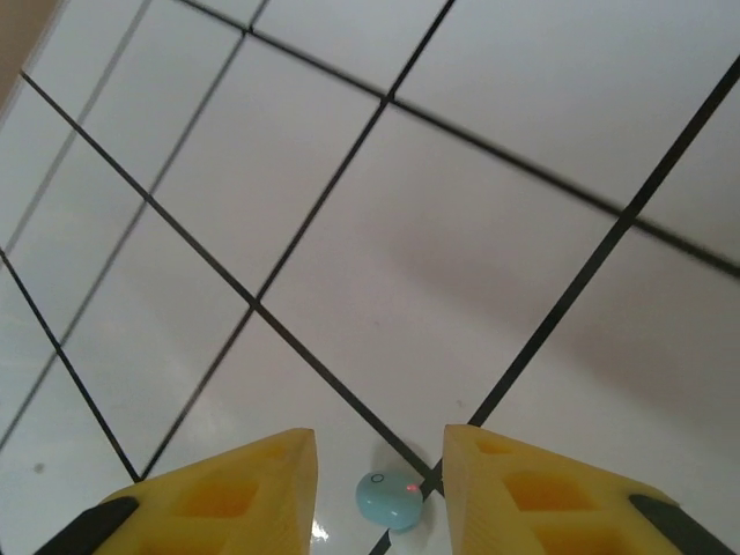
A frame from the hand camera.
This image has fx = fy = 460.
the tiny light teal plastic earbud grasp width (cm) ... 2
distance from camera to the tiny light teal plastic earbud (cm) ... 14
